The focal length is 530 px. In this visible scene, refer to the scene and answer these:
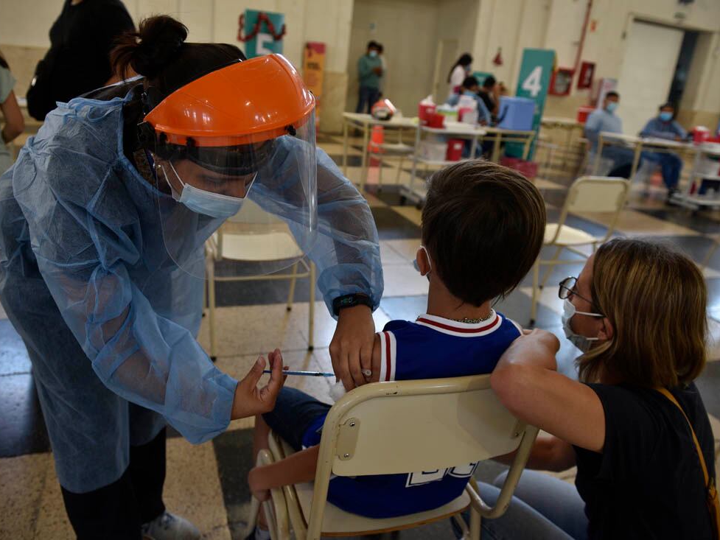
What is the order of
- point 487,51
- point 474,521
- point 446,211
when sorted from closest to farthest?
point 446,211 < point 474,521 < point 487,51

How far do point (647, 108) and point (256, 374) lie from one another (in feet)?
43.4

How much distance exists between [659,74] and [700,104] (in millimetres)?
1203

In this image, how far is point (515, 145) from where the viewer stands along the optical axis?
695 cm

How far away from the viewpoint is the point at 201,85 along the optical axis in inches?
25.7

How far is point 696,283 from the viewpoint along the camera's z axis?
2.93 feet

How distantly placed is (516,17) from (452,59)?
1253 millimetres

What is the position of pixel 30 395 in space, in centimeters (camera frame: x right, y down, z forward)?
(-116, 44, 184)

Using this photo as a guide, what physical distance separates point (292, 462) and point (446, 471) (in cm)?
28

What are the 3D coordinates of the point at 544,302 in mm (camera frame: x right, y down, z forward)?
(1080, 190, 3137)

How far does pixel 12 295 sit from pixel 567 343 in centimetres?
246

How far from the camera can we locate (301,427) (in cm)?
110

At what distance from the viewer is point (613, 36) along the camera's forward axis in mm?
9987

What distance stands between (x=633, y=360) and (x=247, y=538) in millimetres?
974

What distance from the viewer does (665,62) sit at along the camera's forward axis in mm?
11333

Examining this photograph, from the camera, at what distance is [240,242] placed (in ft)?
4.94

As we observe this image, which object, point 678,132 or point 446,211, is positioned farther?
point 678,132

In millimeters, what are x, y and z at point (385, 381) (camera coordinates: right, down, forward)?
(39, 176, 840)

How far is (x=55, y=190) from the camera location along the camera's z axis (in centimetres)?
74

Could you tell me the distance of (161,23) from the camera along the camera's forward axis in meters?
0.73

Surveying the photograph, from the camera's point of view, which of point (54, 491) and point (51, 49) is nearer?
point (54, 491)

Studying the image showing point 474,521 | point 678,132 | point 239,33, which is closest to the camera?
point 474,521
